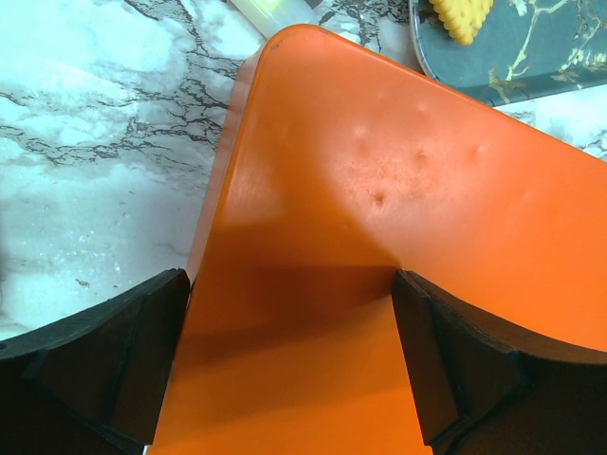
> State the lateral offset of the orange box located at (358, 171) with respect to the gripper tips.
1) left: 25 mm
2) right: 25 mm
2) right: 25 mm
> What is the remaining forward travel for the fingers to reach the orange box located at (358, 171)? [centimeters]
1.9 cm.
